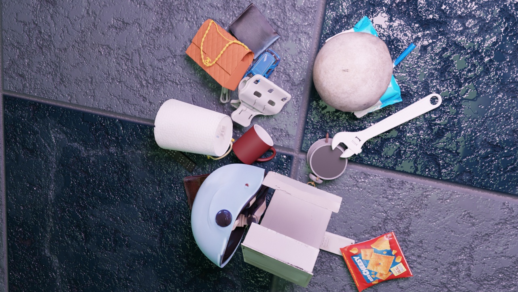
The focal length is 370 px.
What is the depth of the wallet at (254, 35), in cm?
94.0
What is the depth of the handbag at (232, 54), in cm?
92.9
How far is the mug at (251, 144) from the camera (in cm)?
98.3
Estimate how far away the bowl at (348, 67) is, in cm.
80.6
